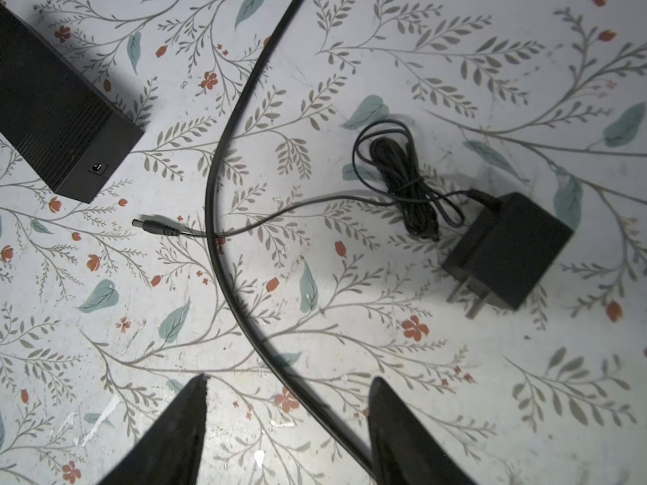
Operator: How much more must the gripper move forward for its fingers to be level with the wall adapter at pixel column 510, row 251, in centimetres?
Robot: approximately 5.9 centimetres
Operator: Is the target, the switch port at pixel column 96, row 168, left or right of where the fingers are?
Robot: left
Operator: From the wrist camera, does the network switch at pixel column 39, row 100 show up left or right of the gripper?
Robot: left
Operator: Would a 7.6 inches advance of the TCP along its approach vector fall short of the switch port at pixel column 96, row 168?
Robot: nope
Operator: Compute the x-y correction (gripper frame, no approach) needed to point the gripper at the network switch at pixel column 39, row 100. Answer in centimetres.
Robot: left: 17.2 centimetres / up: 8.2 centimetres
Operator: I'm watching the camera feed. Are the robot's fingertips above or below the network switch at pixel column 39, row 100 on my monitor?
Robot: below
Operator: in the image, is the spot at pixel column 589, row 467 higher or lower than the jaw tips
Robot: lower
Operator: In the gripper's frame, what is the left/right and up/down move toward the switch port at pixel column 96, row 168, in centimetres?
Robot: left: 13.4 centimetres / up: 4.1 centimetres
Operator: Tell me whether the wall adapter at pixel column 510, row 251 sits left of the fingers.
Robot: nope
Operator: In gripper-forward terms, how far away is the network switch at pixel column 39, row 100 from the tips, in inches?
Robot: approximately 6.0 inches
